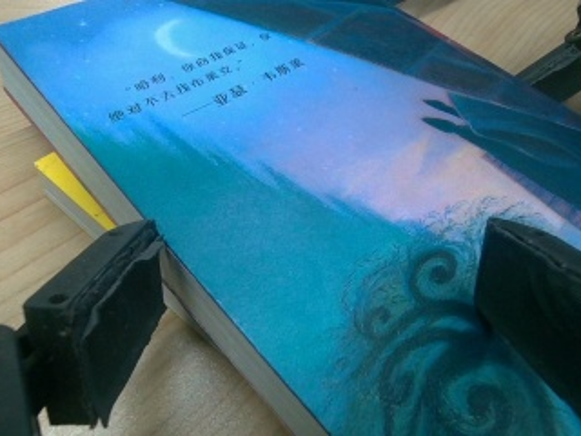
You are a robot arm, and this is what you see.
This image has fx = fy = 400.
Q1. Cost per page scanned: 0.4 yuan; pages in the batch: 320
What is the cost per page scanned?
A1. 0.4 yuan

Q2. Does the camera see the surface at x=371, y=380 from a shorter distance than the surface at x=151, y=62?
A2. yes

Q3. The surface at x=540, y=188 or the surface at x=507, y=407, farther from camera?
A3. the surface at x=540, y=188

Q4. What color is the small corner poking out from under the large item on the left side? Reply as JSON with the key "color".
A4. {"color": "yellow"}

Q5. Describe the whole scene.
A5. A thick book with an illustrated cover in blue, teal and pale purple lies on top of other items on a light wood-grain surface. The cover shows a crescent moon, a few lines of Chinese text and dark swirling shapes. Black gripper fingers reach in from the left and right edges of the picture.

Q6. From the viewpoint of this shot, is the surface at x=409, y=320 under 8 inches away?
A6. yes

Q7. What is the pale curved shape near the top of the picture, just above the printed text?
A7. A crescent moon

